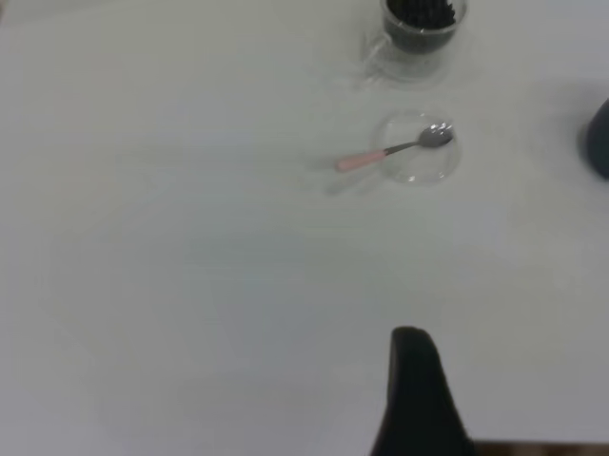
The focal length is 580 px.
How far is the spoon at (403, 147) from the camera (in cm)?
61.5
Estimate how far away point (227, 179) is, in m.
0.558
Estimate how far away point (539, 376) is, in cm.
49.6
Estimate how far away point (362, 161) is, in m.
0.571
